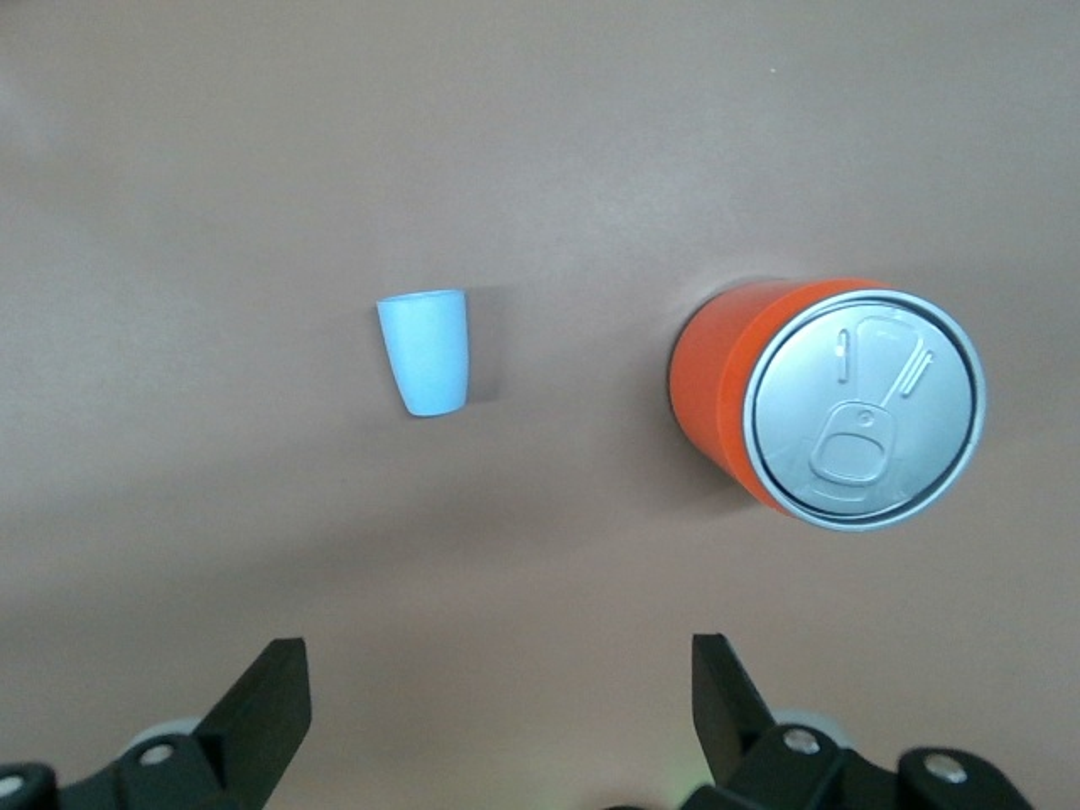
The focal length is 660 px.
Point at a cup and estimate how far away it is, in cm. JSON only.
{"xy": [426, 324], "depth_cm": 55.9}
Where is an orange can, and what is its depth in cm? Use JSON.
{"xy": [834, 392], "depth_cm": 44.1}
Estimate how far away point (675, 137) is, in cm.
59.9
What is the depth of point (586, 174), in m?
0.604
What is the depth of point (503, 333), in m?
0.629
